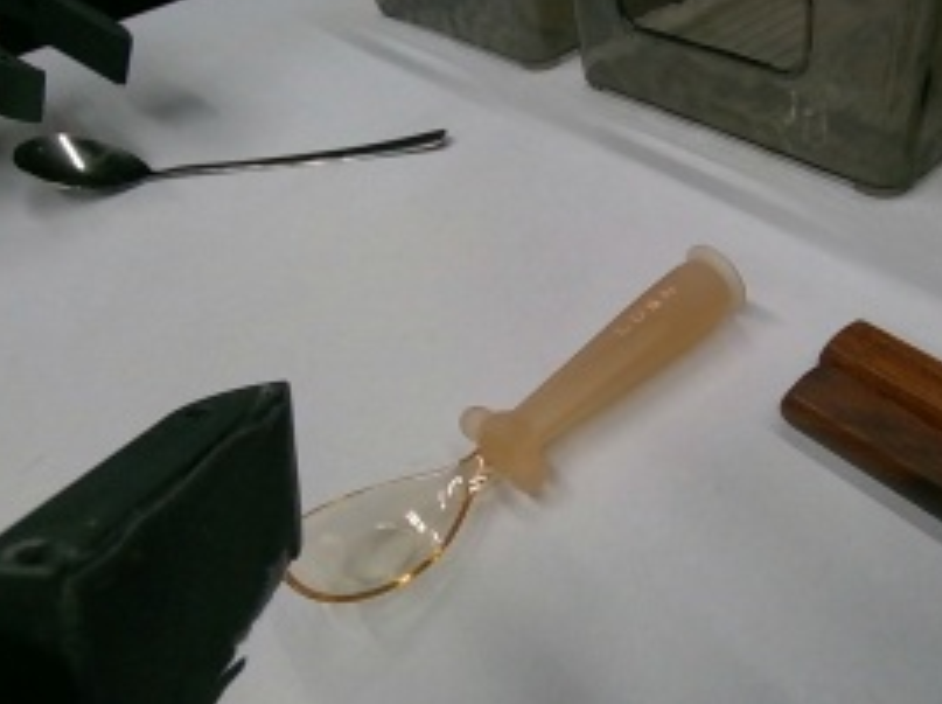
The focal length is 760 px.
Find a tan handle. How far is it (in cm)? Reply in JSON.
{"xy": [695, 295], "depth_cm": 19.2}
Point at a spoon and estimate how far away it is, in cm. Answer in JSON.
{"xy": [376, 534], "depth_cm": 17.4}
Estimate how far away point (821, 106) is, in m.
0.23
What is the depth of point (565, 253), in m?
0.24
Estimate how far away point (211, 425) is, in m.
0.07
